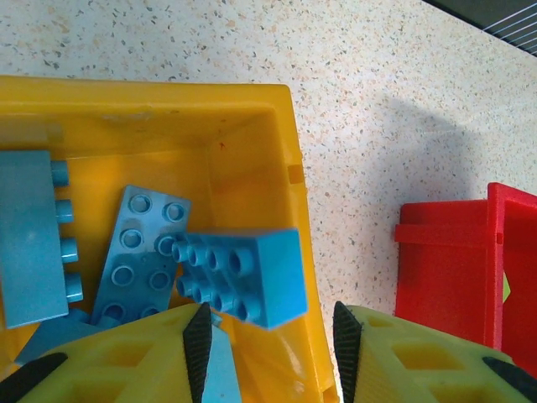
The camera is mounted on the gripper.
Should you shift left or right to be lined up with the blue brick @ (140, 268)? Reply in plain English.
With respect to the fingers, the blue brick @ (140, 268) is located on the left.
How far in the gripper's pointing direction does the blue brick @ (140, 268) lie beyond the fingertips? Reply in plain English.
The blue brick @ (140, 268) lies ahead of the gripper tips, along the gripper axis, by 4.9 cm.
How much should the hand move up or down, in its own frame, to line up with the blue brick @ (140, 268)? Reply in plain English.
The TCP, moving up or down in the gripper's own frame to center on the blue brick @ (140, 268), needs to go 2.1 cm down.
